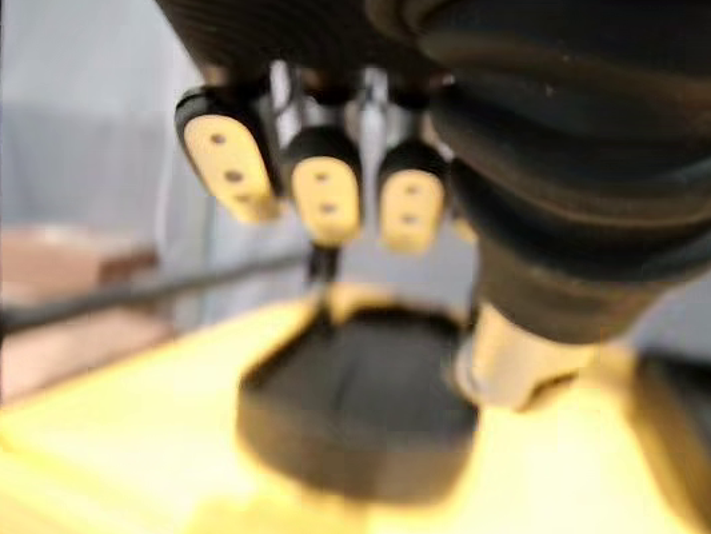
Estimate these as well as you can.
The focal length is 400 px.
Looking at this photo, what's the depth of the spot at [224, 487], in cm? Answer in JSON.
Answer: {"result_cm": 19.4}
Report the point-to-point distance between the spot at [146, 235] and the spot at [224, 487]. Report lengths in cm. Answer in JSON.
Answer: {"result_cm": 103.5}
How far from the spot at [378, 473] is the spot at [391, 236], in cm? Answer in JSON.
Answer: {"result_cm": 12.4}
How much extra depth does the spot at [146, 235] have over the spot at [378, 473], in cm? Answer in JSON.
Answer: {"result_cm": 89.4}
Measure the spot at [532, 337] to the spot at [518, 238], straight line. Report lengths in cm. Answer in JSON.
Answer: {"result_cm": 2.9}
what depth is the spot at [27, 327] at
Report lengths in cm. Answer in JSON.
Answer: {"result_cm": 25.2}
